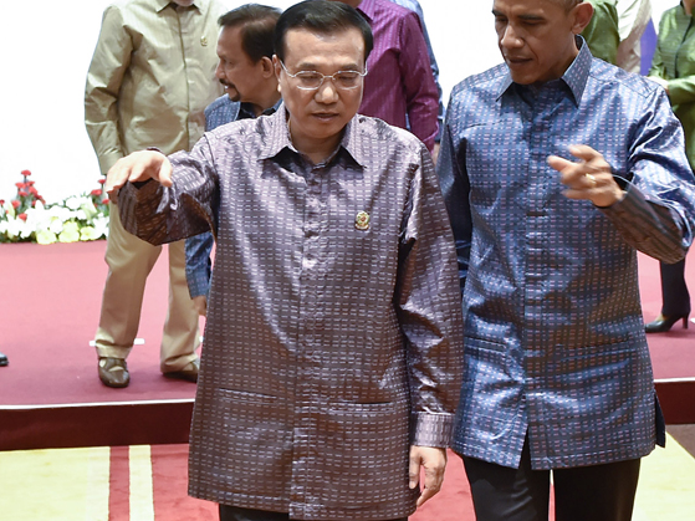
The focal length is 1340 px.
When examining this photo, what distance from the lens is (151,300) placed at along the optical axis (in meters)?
6.09

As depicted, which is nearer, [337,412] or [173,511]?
[337,412]

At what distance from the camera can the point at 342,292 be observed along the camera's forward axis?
2.17 m

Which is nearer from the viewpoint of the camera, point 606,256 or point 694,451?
point 606,256

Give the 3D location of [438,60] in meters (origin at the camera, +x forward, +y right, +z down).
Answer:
(8.22, 0.56, -1.24)

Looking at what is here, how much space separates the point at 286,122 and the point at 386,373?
46 centimetres

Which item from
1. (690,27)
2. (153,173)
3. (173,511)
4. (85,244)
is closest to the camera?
(153,173)

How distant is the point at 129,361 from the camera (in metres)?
4.97

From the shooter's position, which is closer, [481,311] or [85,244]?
[481,311]

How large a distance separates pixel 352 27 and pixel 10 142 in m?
6.22

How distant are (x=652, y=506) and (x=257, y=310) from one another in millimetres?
2000

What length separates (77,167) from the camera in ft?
26.7

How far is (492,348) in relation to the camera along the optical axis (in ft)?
7.73

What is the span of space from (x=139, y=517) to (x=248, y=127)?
181cm

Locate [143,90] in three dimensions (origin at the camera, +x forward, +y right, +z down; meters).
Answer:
(4.45, -0.68, -0.57)

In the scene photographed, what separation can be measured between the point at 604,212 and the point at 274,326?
0.56 meters

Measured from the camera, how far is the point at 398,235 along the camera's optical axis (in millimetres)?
2197

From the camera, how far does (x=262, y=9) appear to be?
126 inches

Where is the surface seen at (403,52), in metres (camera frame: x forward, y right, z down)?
(4.39, 0.18, -0.69)

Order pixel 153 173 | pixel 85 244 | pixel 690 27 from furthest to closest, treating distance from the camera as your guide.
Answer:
pixel 85 244 → pixel 690 27 → pixel 153 173

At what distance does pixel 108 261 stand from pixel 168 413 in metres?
0.59

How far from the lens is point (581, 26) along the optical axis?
2376 mm

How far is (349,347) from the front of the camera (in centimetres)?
218
